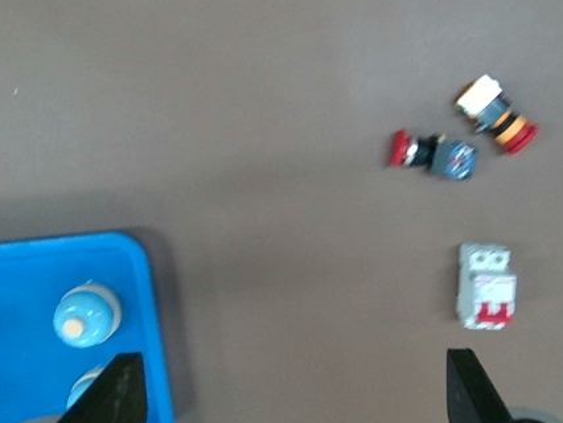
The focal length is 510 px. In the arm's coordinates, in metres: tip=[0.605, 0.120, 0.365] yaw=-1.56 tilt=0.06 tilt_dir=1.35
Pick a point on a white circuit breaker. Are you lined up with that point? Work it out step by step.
White circuit breaker: pixel (487, 286)
Spot straight below the gripper: (336, 195)
Gap right in the image ≈ 0.139 m
Gap up in the image ≈ -0.078 m
Image right, in the arm's axes = (cos(yaw), sin(yaw)) = (cos(-1.56), sin(-1.56)) = (0.011, -1.000)
Image up, in the arm's axes = (-sin(yaw), cos(yaw)) = (1.000, 0.011)
Move = gap right * image right + gap up * image up = 0.139 * (0.011, -1.000) + (-0.078) * (1.000, 0.011) = (-0.076, -0.140) m
Target = tip + move = (0.605, 0.120) + (-0.076, -0.140) = (0.529, -0.020) m
Distance to move = sqrt((-0.076)^2 + (-0.140)^2) = 0.159 m
Lined up (within 0.02 m)? 0.159 >= 0.02, so no
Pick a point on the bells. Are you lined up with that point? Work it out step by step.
Bells: pixel (86, 313)
Spot straight below the gripper: (336, 195)
Gap right in the image ≈ -0.254 m
Gap up in the image ≈ -0.114 m
Image right, in the arm's axes = (cos(yaw), sin(yaw)) = (cos(-1.56), sin(-1.56)) = (0.011, -1.000)
Image up, in the arm's axes = (-sin(yaw), cos(yaw)) = (1.000, 0.011)
Move = gap right * image right + gap up * image up = -0.254 * (0.011, -1.000) + (-0.114) * (1.000, 0.011) = (-0.117, 0.253) m
Target = tip + move = (0.605, 0.120) + (-0.117, 0.253) = (0.488, 0.373) m
Distance to move = sqrt((-0.117)^2 + 0.253^2) = 0.279 m
Lined up (within 0.02 m)? 0.279 >= 0.02, so no
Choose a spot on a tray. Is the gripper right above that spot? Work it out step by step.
Tray: pixel (35, 247)
Spot straight below the gripper: (336, 195)
Gap right in the image ≈ -0.303 m
Gap up in the image ≈ -0.046 m
Image right, in the arm's axes = (cos(yaw), sin(yaw)) = (cos(-1.56), sin(-1.56)) = (0.011, -1.000)
Image up, in the arm's axes = (-sin(yaw), cos(yaw)) = (1.000, 0.011)
Move = gap right * image right + gap up * image up = -0.303 * (0.011, -1.000) + (-0.046) * (1.000, 0.011) = (-0.049, 0.302) m
Target = tip + move = (0.605, 0.120) + (-0.049, 0.302) = (0.556, 0.422) m
Distance to move = sqrt((-0.049)^2 + 0.302^2) = 0.306 m
Lined up (within 0.02 m)? 0.306 >= 0.02, so no
